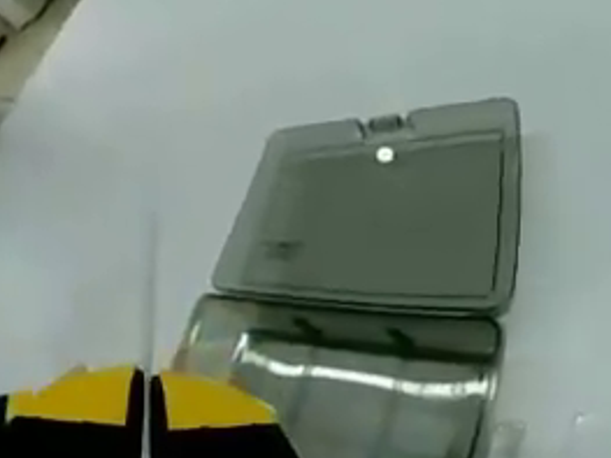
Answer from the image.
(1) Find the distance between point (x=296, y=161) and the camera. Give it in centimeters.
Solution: 31.0 centimeters
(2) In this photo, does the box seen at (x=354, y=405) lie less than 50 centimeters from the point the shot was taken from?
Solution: Yes
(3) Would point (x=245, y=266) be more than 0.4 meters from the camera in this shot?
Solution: No
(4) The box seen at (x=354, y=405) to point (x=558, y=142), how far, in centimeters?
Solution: 17.7 centimeters
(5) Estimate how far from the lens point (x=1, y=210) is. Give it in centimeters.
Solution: 54.6 centimeters
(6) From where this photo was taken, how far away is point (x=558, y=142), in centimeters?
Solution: 25.3 centimeters
